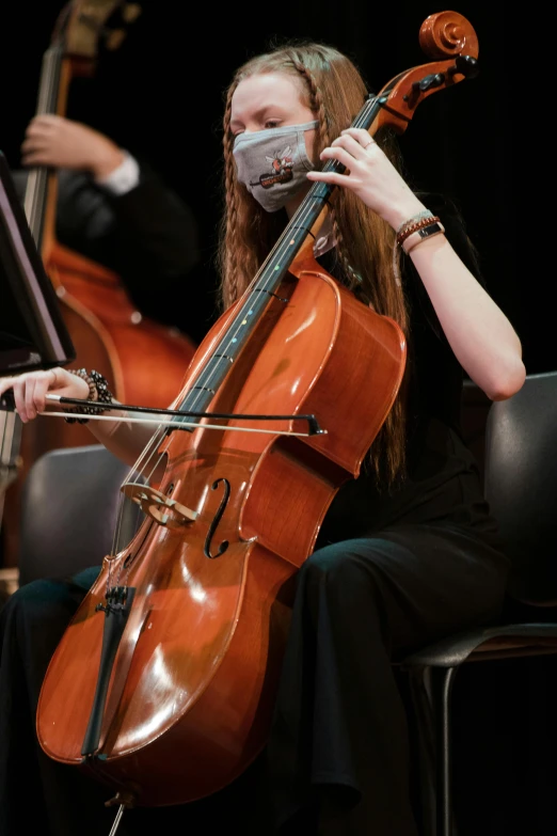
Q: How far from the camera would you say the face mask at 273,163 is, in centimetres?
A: 228.8
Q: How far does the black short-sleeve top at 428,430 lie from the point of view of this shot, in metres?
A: 2.246
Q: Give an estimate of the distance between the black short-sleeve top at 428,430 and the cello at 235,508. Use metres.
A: 0.408
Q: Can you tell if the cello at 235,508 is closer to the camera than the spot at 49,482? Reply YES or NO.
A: YES
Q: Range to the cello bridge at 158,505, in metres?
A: 1.960
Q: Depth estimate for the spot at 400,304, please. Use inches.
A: 88.5
